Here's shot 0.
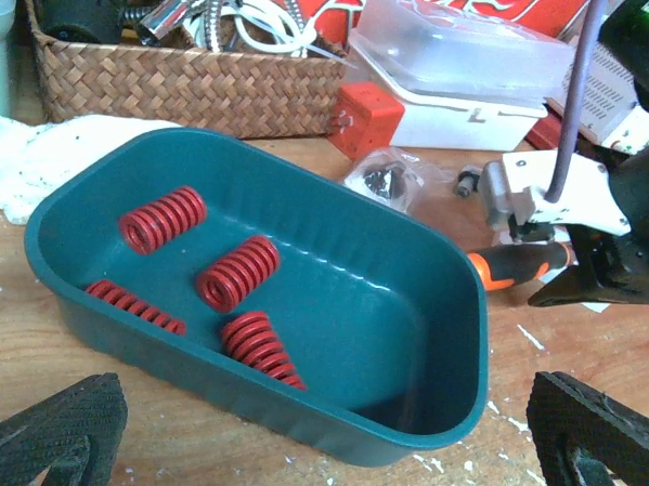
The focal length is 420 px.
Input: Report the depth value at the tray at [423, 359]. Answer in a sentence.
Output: The distance between the lens and the tray at [423, 359] is 28.6 cm.
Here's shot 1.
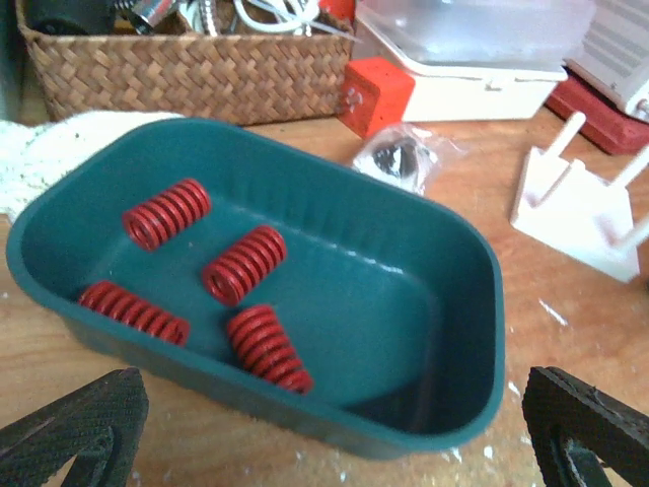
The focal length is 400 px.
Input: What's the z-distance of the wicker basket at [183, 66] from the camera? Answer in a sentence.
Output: The camera sees the wicker basket at [183, 66] at a depth of 30.6 cm.
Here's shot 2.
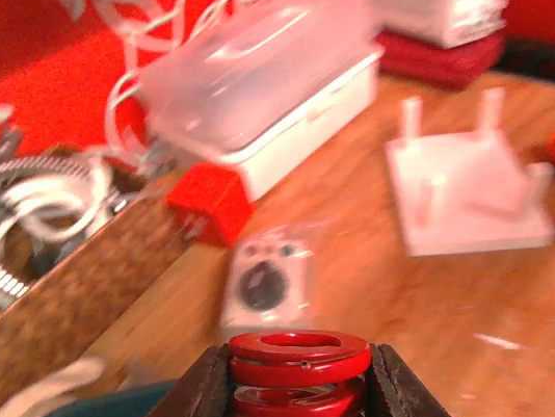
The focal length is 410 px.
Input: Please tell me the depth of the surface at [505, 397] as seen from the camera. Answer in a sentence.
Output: Seen from the camera, the surface at [505, 397] lies at a depth of 26.0 cm.
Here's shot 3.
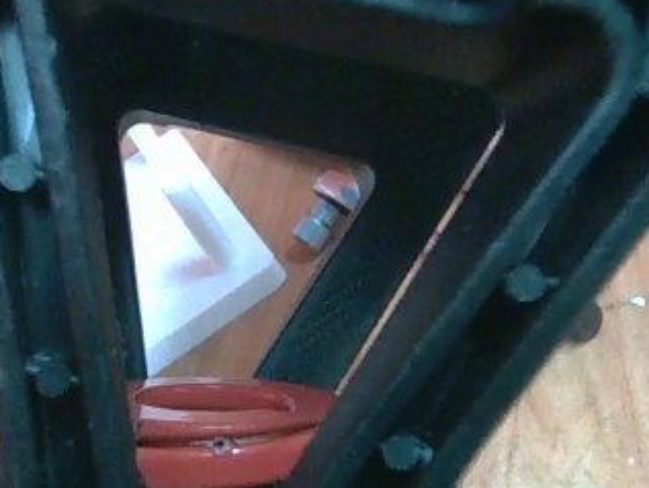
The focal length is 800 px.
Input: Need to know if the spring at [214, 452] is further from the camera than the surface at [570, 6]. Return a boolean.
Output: true
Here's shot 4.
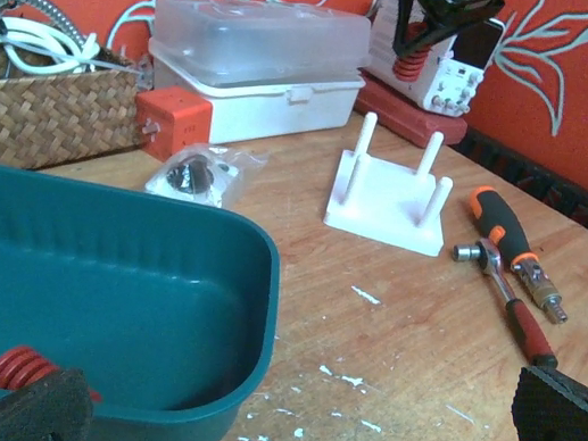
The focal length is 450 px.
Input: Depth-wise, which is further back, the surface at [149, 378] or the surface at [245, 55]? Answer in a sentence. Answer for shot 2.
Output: Of the surface at [149, 378] and the surface at [245, 55], the one with the larger depth is the surface at [245, 55].
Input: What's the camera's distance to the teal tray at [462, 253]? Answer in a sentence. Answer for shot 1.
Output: The camera sees the teal tray at [462, 253] at a depth of 26.3 cm.
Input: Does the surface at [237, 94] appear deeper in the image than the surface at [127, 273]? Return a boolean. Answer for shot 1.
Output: true
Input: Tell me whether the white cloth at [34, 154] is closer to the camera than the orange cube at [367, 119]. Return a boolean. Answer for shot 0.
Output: true
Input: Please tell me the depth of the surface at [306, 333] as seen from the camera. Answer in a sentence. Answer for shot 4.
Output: The camera depth at the surface at [306, 333] is 32.3 cm.
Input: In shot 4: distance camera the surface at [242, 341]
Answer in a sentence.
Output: The z-distance from the camera to the surface at [242, 341] is 29.5 cm.
